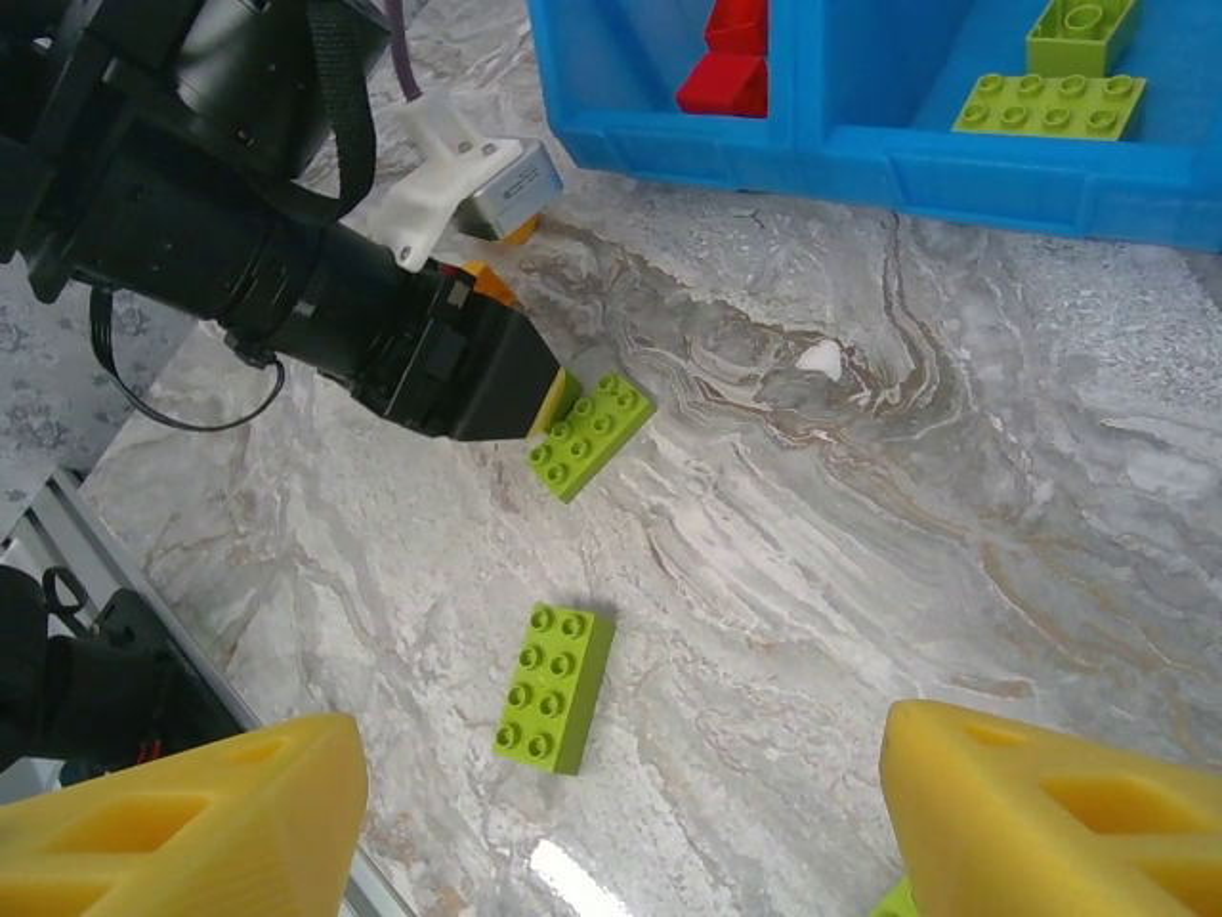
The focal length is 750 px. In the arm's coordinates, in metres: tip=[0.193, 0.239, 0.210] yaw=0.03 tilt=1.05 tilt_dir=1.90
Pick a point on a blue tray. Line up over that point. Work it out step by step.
Blue tray: pixel (871, 75)
Spot straight below the gripper: (899, 832)
Offset right in the image ≈ 0.057 m (measured in the arm's xy plane; from this camera angle, the point appears left of the landing spot)
Offset up in the image ≈ 0.278 m
Image right, in the arm's axes = (cos(yaw), sin(yaw)) = (cos(0.03), sin(0.03)) = (1.000, 0.030)
Image up, in the arm's axes = (-sin(yaw), cos(yaw)) = (-0.030, 1.000)
Move = offset right × image right + offset up × image up = 0.057 × (1.000, 0.030) + 0.278 × (-0.030, 1.000) = (0.049, 0.280) m
Target = tip + move = (0.193, 0.239) + (0.049, 0.280) = (0.242, 0.519) m
Distance to move = √(0.049² + 0.280²) = 0.284 m
Lined up already (within 0.02 m)? 0.284 ≥ 0.02, so no
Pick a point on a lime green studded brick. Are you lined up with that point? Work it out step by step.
Lime green studded brick: pixel (562, 660)
Spot straight below the gripper: (899, 832)
Offset right in the image ≈ -0.116 m
Offset up in the image ≈ 0.069 m
Image right, in the arm's axes = (cos(yaw), sin(yaw)) = (cos(0.03), sin(0.03)) = (1.000, 0.030)
Image up, in the arm's axes = (-sin(yaw), cos(yaw)) = (-0.030, 1.000)
Move = offset right × image right + offset up × image up = -0.116 × (1.000, 0.030) + 0.069 × (-0.030, 1.000) = (-0.118, 0.066) m
Target = tip + move = (0.193, 0.239) + (-0.118, 0.066) = (0.075, 0.305) m
Distance to move = √((-0.118)² + 0.066²) = 0.135 m
Lined up (within 0.02 m)? 0.135 ≥ 0.02, so no
